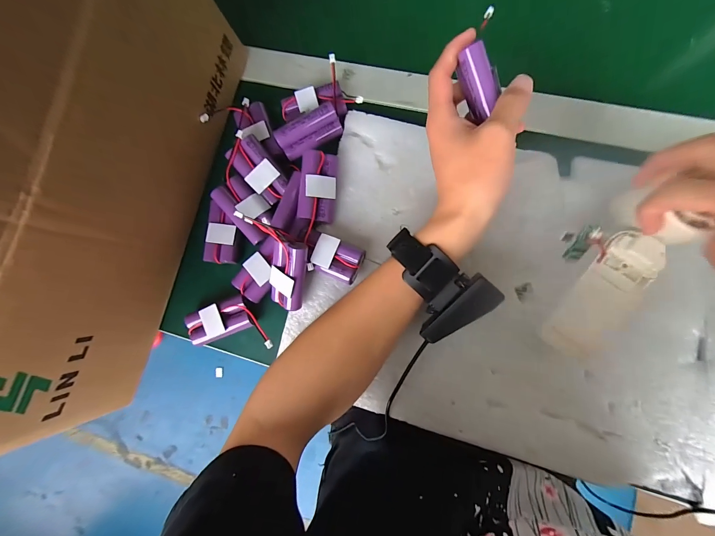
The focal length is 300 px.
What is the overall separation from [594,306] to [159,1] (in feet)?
1.379

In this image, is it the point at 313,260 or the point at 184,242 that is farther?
the point at 184,242

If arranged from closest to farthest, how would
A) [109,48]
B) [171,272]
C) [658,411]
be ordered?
[109,48] → [658,411] → [171,272]

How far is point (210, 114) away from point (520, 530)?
437 mm

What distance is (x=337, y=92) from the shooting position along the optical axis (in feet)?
1.032

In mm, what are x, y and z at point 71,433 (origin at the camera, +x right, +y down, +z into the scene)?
(-979, 567, 1039)

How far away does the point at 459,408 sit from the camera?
0.275 metres

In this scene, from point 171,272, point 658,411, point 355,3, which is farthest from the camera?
point 355,3

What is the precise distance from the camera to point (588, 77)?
770 mm

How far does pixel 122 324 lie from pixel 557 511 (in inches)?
16.94

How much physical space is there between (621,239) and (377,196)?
8.06 inches

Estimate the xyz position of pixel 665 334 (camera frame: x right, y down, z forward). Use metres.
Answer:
(0.263, 0.057, 0.258)

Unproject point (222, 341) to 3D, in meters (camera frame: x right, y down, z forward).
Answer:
(-0.140, 0.077, 0.316)

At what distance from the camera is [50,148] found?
0.602 feet

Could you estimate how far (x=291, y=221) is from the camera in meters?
0.298

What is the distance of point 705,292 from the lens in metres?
0.255

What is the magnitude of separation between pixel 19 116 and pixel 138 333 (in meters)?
0.202

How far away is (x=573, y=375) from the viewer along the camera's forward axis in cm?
26.7

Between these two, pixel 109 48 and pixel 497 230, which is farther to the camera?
pixel 497 230

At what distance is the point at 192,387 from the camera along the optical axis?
1.152 meters

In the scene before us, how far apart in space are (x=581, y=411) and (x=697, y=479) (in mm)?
99

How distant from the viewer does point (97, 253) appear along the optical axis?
241 millimetres

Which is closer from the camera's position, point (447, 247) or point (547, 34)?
point (447, 247)
